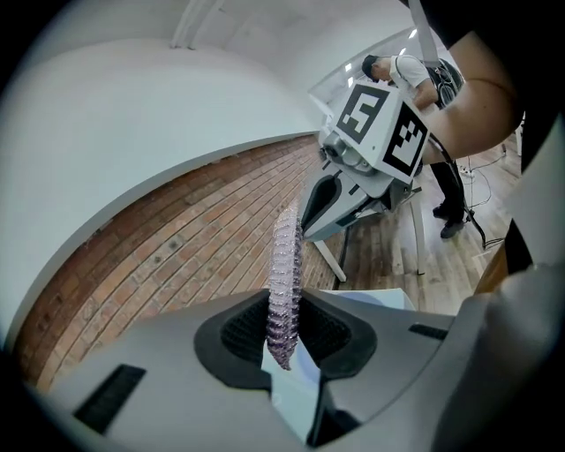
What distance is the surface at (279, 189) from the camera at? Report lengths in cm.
98.7
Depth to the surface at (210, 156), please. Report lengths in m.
0.548
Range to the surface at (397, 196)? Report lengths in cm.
12.2
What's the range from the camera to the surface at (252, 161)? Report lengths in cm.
87.3
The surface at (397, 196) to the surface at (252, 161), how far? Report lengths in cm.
91.8
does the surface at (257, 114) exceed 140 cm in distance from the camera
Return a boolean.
False
